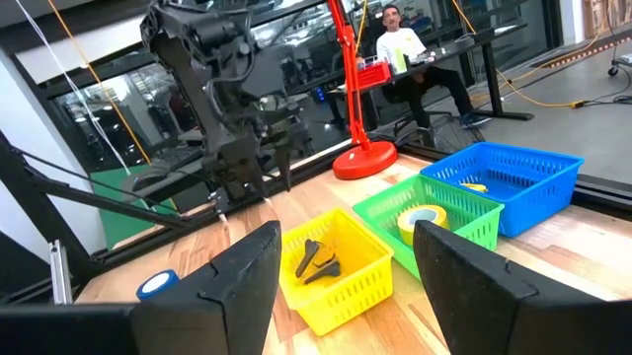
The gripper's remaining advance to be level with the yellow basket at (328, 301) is six inches.
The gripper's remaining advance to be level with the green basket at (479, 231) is seven inches.
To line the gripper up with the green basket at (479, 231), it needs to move six inches right.
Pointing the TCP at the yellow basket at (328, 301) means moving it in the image down.
